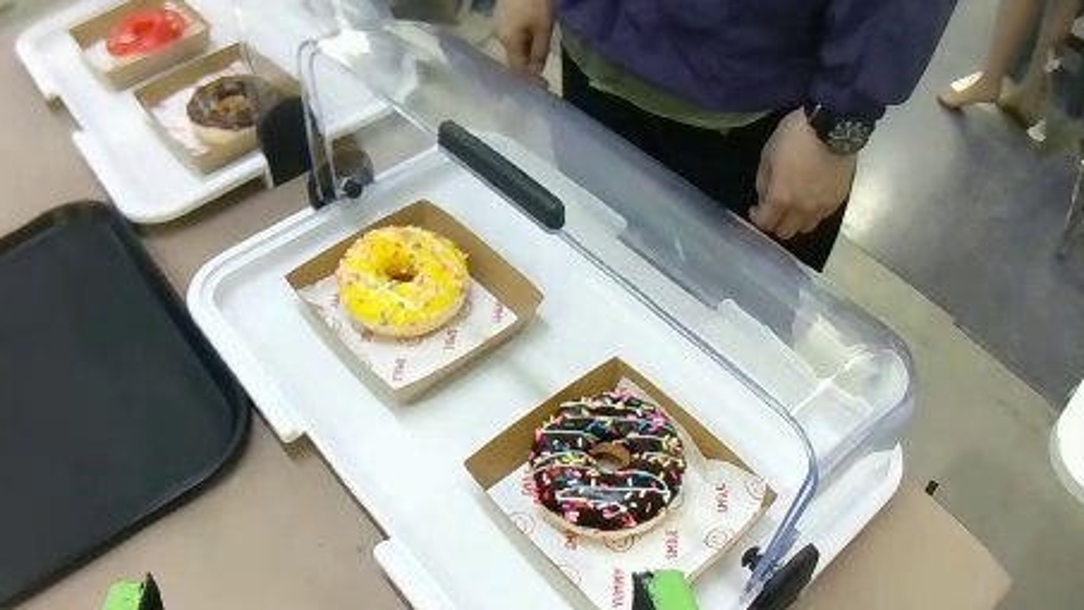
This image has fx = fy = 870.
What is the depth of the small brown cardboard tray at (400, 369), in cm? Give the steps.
True size ≈ 13.0 cm
Edges: (339, 345), (488, 246)
Size in pixels = √((488 - 339)² + (345 - 246)²) = 179 px
Distance = focal length × true size / size in pixels = 870 × 13.0 / 179 = 63.2 cm
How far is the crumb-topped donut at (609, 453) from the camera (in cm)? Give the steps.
True size ≈ 9.0 cm
Edges: (530, 464), (683, 464)
Size in pixels = 683 - 530 = 153 px
Distance = focal length × true size / size in pixels = 870 × 9.0 / 153 = 51.2 cm
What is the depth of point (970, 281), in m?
1.683
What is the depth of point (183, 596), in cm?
49.2
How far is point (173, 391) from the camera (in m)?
0.596
